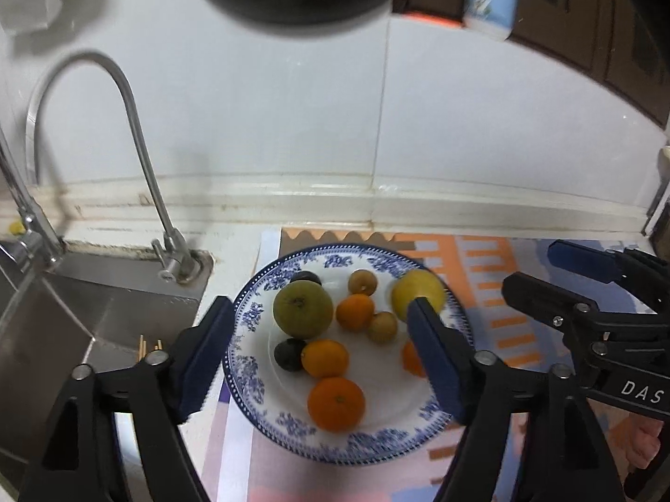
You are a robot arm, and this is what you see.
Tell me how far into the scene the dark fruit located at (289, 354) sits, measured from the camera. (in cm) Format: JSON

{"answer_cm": 20.4}

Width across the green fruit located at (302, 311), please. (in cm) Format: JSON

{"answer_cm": 4.8}

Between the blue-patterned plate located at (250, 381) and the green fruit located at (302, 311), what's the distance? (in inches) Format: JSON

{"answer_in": 2.8}

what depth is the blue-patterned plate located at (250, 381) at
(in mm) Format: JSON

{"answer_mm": 195}

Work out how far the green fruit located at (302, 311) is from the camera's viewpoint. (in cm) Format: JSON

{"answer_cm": 21.3}

